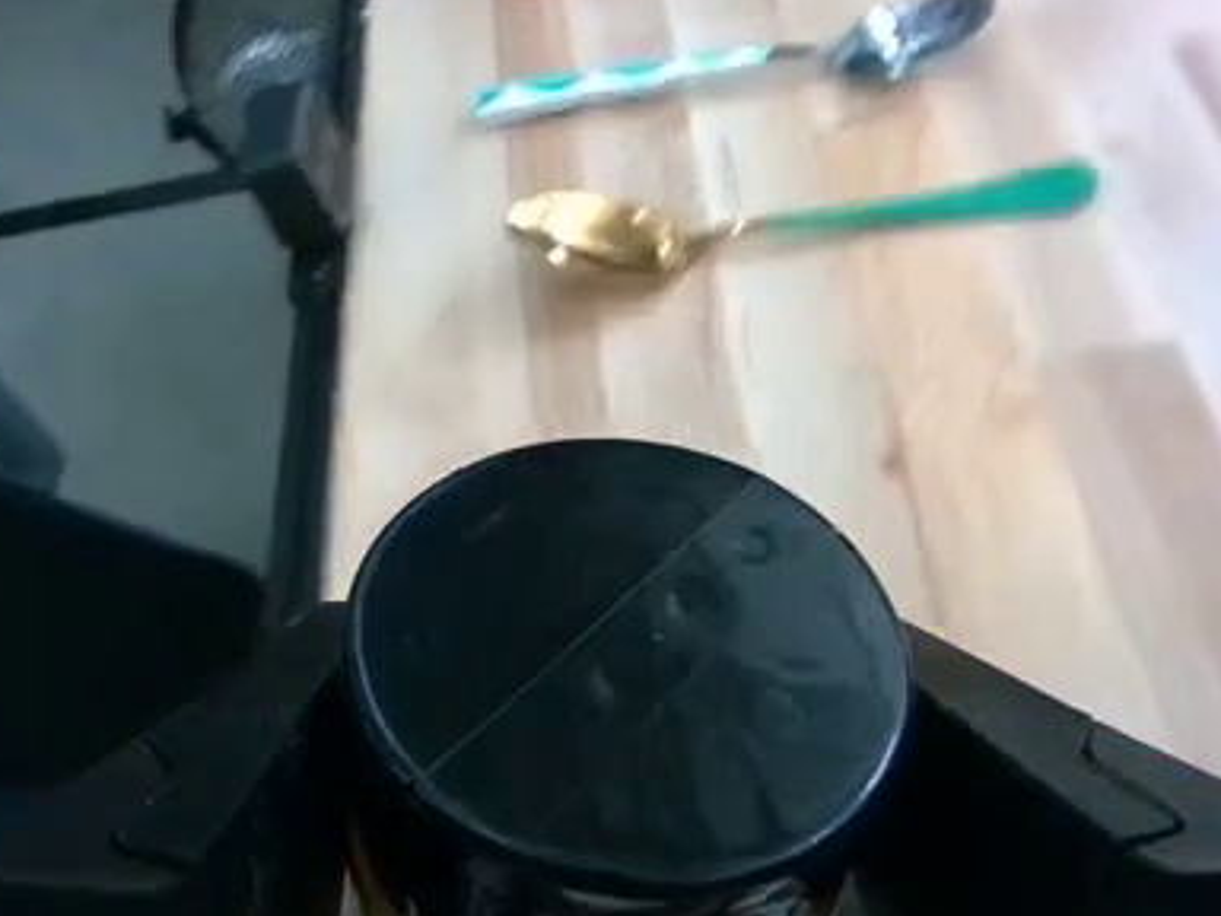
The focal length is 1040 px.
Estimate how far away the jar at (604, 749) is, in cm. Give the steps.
True span ~ 4.0 cm
Opposite edges: (357, 749), (901, 749)
Span in the image = 901 - 357 = 544 px
Distance = focal length * true span / span in the image = 1040 * 4.0 / 544 = 7.6 cm
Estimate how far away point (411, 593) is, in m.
0.085
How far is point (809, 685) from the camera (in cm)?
7.9
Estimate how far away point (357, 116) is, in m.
0.464
